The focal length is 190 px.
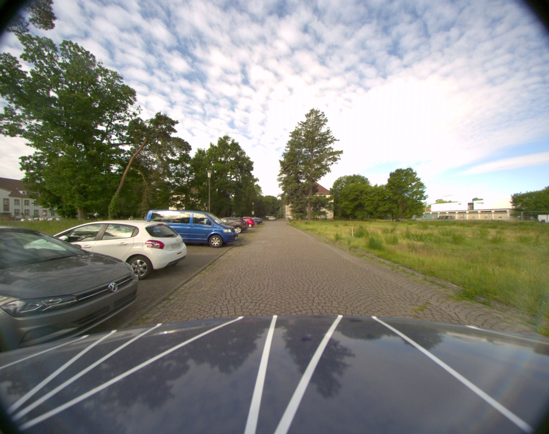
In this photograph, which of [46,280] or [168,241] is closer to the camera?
[46,280]

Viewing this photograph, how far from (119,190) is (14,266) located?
36.1 meters

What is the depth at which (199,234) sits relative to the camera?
32.6 feet

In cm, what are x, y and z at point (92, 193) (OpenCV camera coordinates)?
(-2959, -419, 3111)

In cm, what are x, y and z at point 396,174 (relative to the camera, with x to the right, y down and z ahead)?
(2536, -939, 4051)

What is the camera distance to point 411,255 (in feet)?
24.6

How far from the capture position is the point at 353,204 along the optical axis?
5381cm

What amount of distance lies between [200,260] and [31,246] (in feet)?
15.8

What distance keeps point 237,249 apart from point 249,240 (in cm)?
356

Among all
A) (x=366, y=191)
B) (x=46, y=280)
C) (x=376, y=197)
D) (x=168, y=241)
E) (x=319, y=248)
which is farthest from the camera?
(x=366, y=191)

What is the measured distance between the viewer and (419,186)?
121ft

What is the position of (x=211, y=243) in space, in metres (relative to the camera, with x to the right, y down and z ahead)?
(-3.35, 1.25, 10.00)

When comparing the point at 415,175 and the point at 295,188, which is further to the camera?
the point at 295,188

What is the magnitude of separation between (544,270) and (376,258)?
179 inches

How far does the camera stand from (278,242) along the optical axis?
12652 millimetres

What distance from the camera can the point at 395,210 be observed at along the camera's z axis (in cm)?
3870

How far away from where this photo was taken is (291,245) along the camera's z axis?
1141 cm

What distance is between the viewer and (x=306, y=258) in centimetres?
777

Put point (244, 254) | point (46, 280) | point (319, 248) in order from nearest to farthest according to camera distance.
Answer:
point (46, 280)
point (244, 254)
point (319, 248)

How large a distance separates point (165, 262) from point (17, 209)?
116 metres

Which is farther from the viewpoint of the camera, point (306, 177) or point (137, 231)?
point (306, 177)

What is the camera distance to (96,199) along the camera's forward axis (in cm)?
3151

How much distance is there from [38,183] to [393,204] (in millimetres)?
77074
